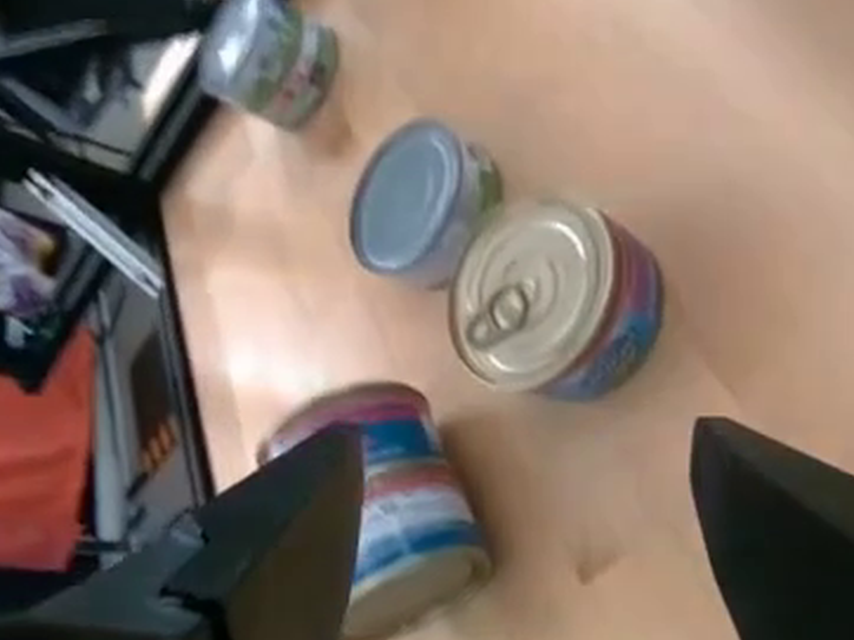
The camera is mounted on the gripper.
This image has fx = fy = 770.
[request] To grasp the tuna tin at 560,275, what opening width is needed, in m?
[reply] 0.088 metres
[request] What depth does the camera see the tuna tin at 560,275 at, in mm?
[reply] 299 millimetres
